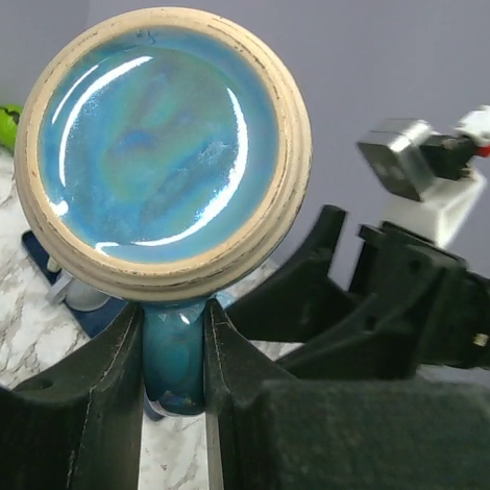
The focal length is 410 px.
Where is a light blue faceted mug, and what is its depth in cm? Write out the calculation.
Location: (164, 145)
Endpoints: (19, 132), (270, 252)
Size in the image = √((270 − 19)² + (252 − 132)²) = 278 px
Actual size ≈ 7.6 cm
Depth = focal length × actual size ÷ size in the image = 410 × 7.6 ÷ 278 = 11.2 cm
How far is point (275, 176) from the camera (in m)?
0.10
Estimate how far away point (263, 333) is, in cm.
28.5
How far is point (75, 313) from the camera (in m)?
0.62
